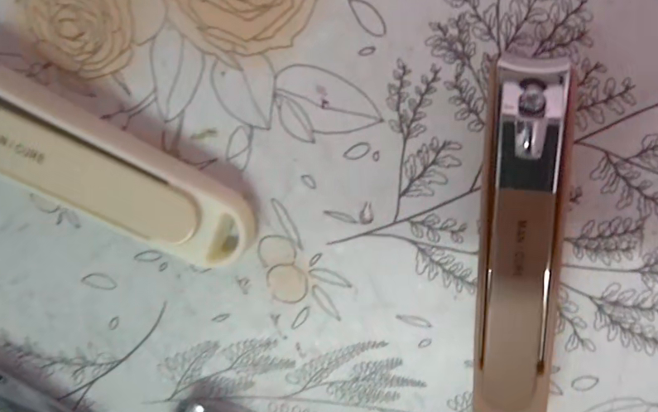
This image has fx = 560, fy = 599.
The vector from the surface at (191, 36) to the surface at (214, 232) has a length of 4.3 cm.
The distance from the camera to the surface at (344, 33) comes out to 13.0 cm.
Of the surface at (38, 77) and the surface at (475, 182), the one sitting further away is the surface at (38, 77).
